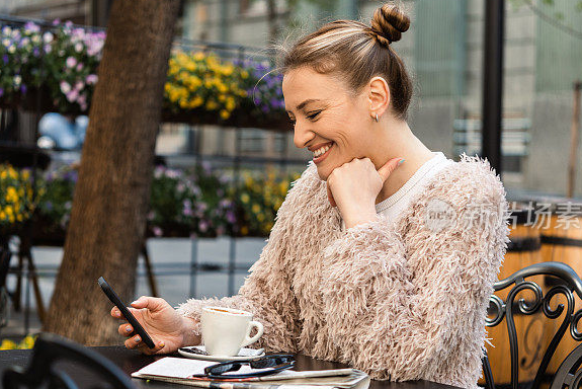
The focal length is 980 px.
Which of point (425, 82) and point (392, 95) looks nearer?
point (392, 95)

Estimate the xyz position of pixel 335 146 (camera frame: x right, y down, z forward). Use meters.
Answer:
(0.10, -0.11, 2.26)

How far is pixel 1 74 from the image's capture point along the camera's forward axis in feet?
19.1

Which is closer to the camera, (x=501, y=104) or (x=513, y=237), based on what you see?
(x=513, y=237)

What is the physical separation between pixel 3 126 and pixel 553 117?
32.0 feet

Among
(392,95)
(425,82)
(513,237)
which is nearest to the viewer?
(392,95)

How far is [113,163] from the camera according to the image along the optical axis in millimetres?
3979

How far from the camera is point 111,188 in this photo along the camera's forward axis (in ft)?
13.1

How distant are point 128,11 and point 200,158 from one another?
11.9ft

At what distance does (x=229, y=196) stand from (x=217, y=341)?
17.3 feet

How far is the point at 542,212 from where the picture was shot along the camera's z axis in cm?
412

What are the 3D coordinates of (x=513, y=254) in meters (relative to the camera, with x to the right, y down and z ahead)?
(0.88, 0.24, 3.92)

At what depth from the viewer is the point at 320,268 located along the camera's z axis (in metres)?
2.26

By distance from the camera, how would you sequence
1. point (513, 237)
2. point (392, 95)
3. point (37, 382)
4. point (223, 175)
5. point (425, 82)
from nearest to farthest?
point (37, 382) → point (392, 95) → point (513, 237) → point (223, 175) → point (425, 82)

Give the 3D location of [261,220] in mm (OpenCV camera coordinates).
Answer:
(-220, 193, 7370)

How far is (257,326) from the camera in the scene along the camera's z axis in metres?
2.23

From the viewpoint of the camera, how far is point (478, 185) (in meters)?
2.10

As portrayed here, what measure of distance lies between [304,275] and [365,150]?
1.06 feet

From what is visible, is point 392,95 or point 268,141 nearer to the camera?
point 392,95

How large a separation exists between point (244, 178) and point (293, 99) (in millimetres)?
5773

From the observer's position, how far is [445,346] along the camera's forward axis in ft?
6.67

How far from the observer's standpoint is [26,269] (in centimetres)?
652

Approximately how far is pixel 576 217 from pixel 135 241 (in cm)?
182
